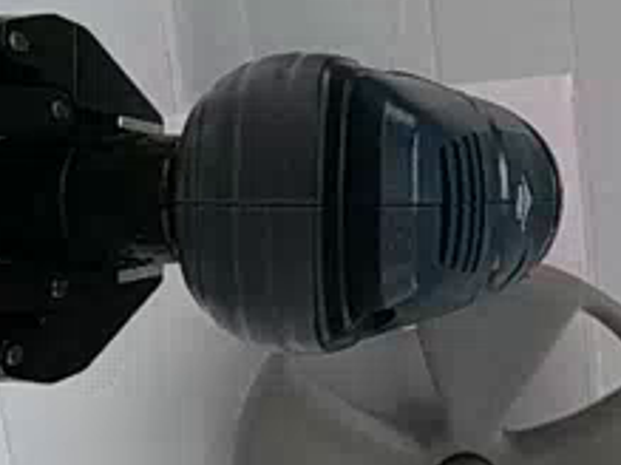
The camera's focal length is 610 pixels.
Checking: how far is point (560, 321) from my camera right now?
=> Close to 33.1 centimeters.
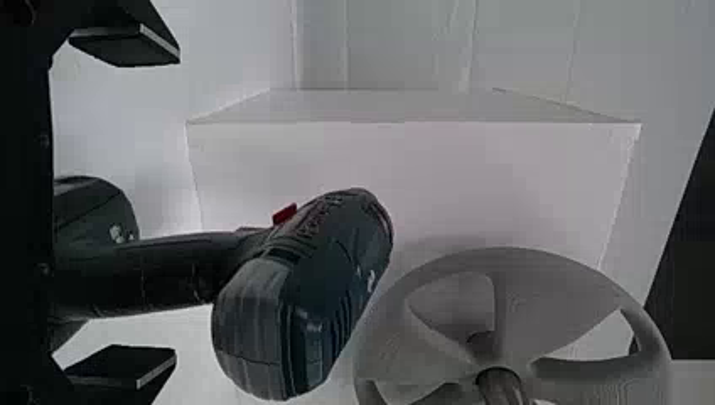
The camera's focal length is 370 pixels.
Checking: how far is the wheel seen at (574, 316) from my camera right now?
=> Close to 29.7 centimeters.
